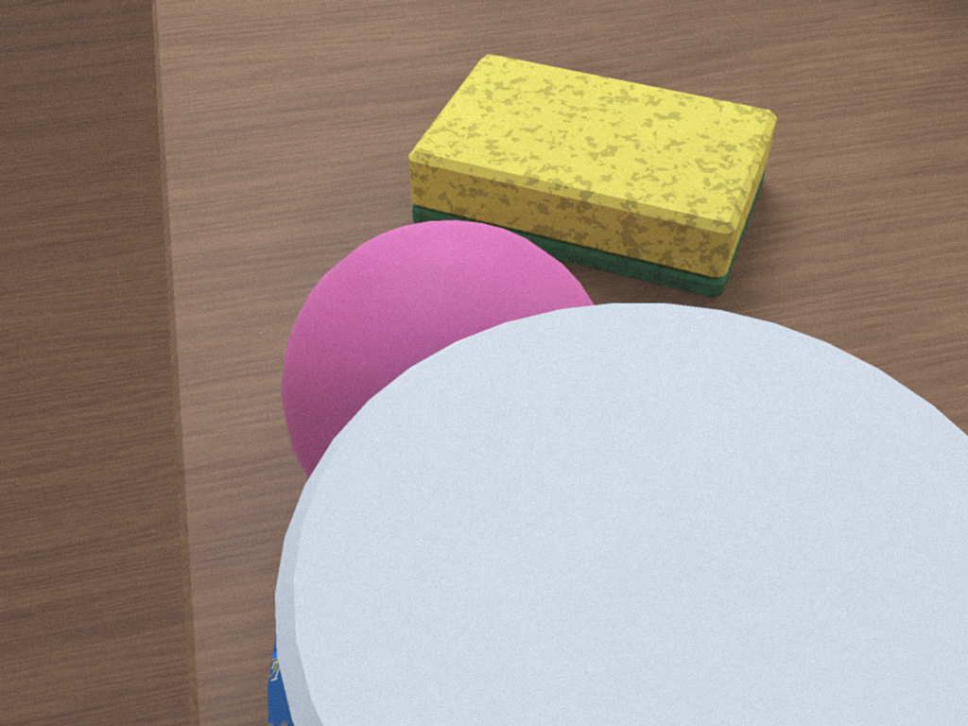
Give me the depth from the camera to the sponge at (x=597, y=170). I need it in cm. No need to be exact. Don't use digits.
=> Twenty-nine centimetres
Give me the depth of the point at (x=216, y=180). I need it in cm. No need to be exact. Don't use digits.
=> Thirty-three centimetres
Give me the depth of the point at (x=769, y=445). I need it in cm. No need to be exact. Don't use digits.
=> Twelve centimetres
